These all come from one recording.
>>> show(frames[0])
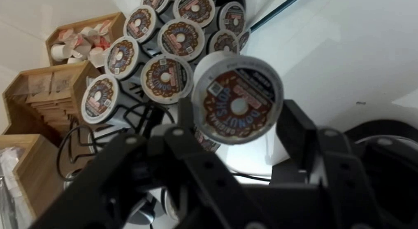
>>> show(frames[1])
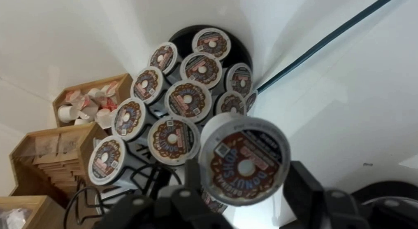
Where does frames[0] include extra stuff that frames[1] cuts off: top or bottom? bottom
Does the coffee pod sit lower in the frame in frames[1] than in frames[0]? yes
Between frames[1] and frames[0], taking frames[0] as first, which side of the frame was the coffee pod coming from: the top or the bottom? the top
